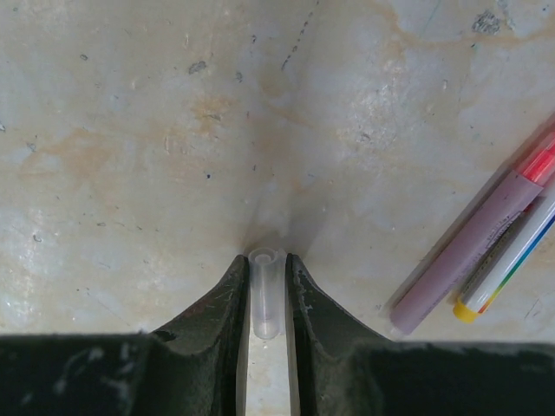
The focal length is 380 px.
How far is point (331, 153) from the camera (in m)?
0.127
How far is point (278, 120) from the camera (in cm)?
12.2
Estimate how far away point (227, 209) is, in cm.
13.9
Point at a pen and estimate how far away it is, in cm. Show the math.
Location: (519, 190)
Endpoints: (479, 206), (505, 229)
Apparent span = √((505 - 479)² + (229 - 206)²) = 35 px
True span ≈ 1.1 cm
Distance = focal length · true span / apparent span = 380 · 1.1 / 35 = 11.9 cm
